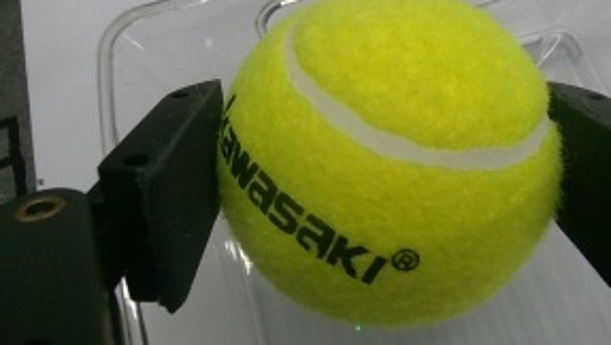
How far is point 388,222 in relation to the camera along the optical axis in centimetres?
7.8

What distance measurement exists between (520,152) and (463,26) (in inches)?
1.08

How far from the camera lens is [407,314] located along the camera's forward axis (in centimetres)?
8.7

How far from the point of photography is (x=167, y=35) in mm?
128

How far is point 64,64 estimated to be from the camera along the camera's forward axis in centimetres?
20.2

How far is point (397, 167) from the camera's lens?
3.02 inches

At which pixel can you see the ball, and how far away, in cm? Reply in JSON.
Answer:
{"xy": [384, 154], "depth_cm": 7.7}

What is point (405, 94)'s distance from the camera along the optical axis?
0.260 feet

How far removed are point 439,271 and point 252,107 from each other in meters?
0.046

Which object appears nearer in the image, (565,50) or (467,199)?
(467,199)

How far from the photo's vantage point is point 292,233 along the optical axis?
85mm

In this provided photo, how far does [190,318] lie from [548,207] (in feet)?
0.393

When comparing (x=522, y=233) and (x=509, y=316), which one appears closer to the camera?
(x=522, y=233)

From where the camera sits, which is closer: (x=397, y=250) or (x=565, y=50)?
(x=397, y=250)

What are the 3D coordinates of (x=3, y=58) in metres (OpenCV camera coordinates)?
(-0.643, -0.245, 1.042)

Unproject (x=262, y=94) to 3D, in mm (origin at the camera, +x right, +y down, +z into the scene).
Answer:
(-8, -15, 88)

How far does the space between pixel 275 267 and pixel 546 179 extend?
2.17 inches

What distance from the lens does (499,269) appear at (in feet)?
0.278
